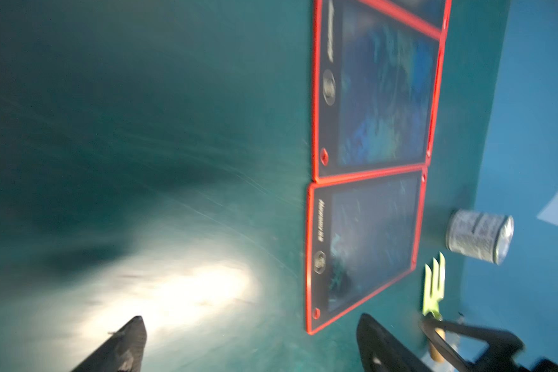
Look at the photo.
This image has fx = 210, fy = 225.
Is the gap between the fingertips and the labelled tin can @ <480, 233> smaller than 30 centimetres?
no

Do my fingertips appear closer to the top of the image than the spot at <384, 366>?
yes

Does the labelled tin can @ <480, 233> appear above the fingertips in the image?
yes

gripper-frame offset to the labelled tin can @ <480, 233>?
right 35.1 centimetres, then down 10.7 centimetres, then forward 20.3 centimetres

